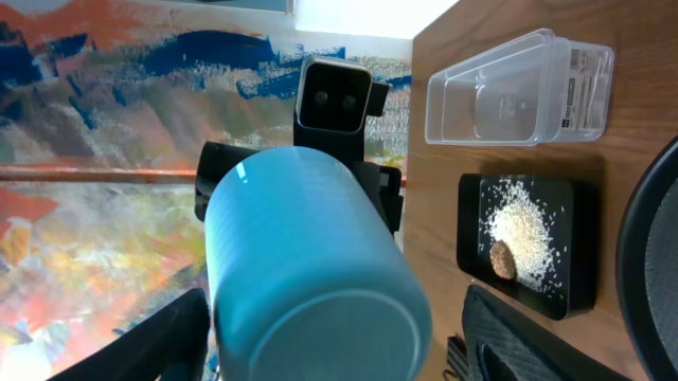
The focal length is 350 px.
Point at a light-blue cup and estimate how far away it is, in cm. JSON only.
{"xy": [321, 308], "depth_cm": 7.6}
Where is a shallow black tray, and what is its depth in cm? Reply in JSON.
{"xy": [558, 301], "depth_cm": 46.9}
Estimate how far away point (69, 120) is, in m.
0.902
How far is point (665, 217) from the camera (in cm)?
34.0
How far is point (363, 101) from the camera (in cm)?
21.8
